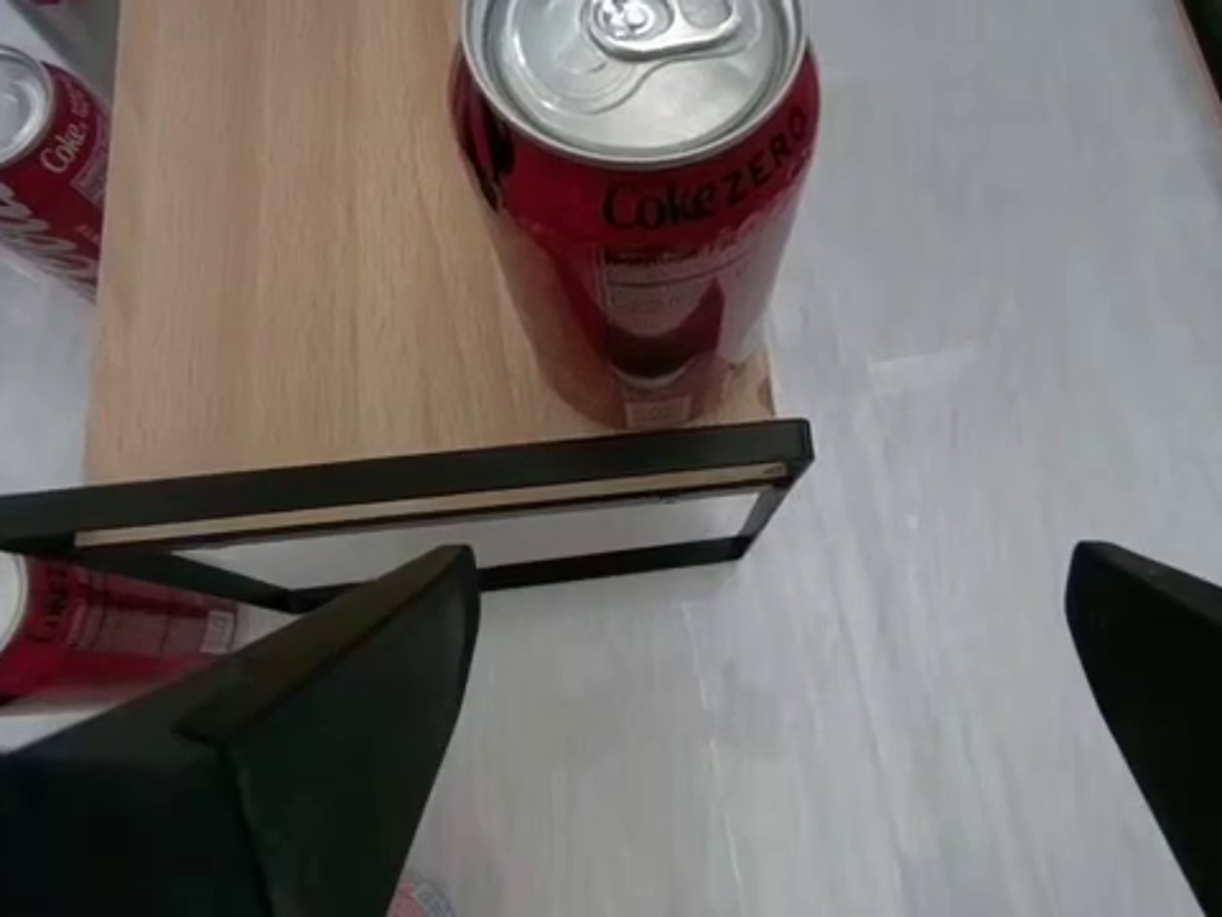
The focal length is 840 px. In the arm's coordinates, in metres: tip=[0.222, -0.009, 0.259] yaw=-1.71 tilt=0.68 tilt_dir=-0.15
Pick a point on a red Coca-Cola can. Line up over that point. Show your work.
Red Coca-Cola can: pixel (1, 126)
Where the gripper would land: (719, 698)
Offset right in the picture ≈ -0.254 m
Offset up in the picture ≈ 0.183 m
Picture right, in the arm's axes = (cos(yaw), sin(yaw)) = (cos(-1.71), sin(-1.71)) = (-0.139, -0.990)
Picture up, in the arm's axes = (-sin(yaw), cos(yaw)) = (0.990, -0.139)
Move = offset right * picture right + offset up * picture up = -0.254 * (-0.139, -0.990) + 0.183 * (0.990, -0.139) = (0.216, 0.226) m
Goal = tip + move = (0.222, -0.009) + (0.216, 0.226) = (0.438, 0.217) m
Distance to move = sqrt(0.216^2 + 0.226^2) = 0.313 m
Lined up already (within 0.02 m)? 0.313 >= 0.02, so no
